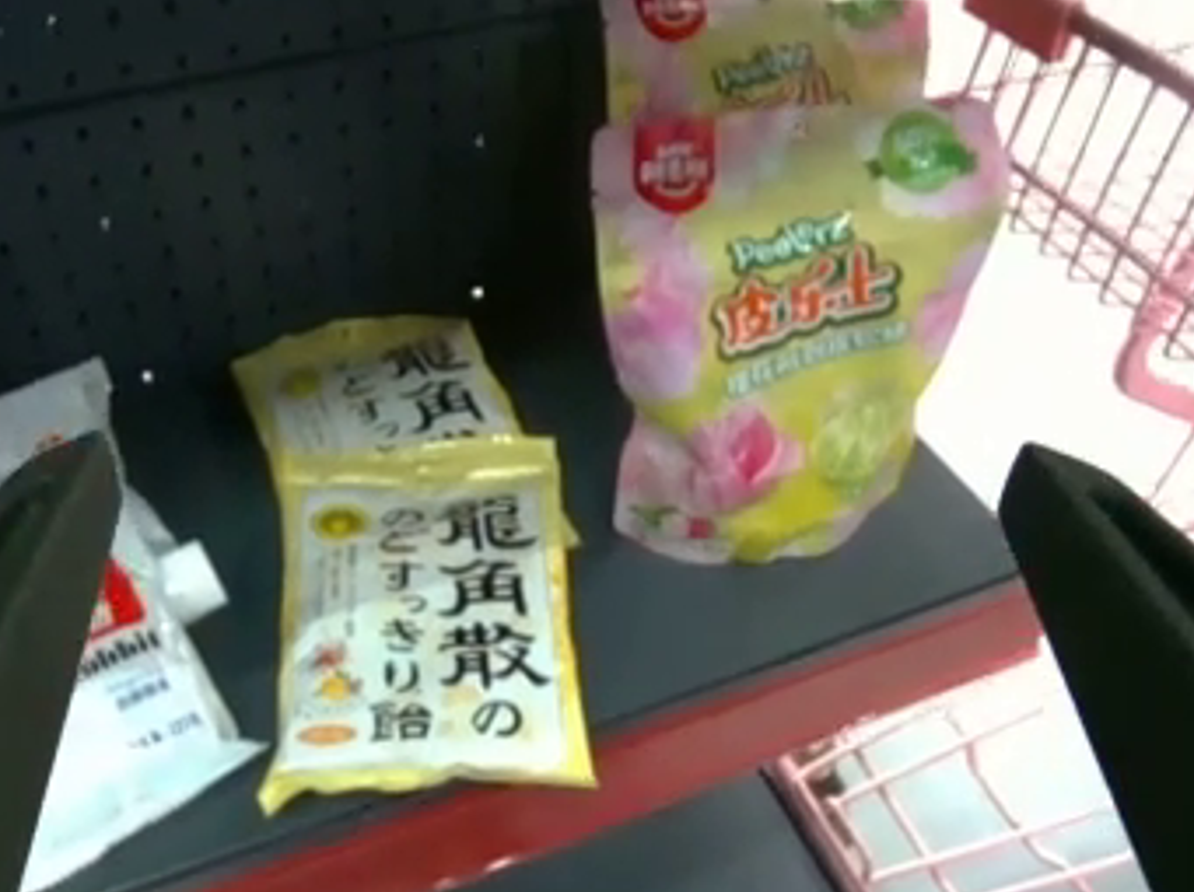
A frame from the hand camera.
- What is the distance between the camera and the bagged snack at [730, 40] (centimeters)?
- 55.7 centimeters
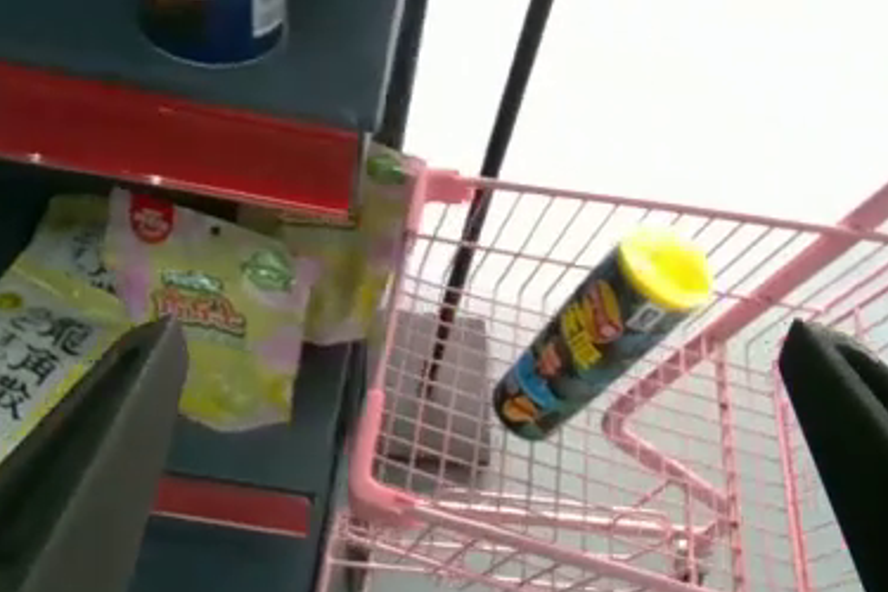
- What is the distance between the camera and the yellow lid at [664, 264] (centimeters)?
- 50.9 centimeters
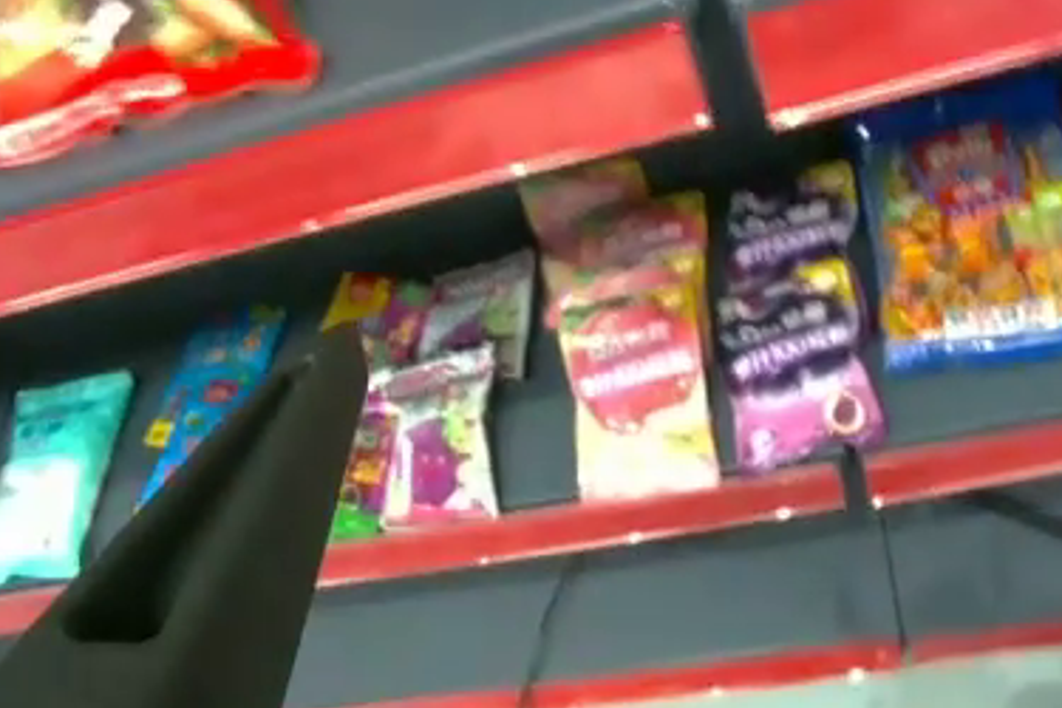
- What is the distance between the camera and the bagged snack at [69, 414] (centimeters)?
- 87.1 centimeters
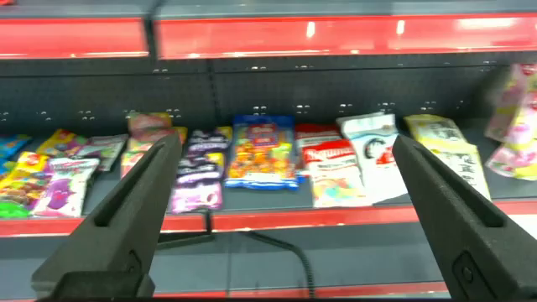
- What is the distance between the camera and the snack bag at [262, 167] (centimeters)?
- 63.9 centimeters
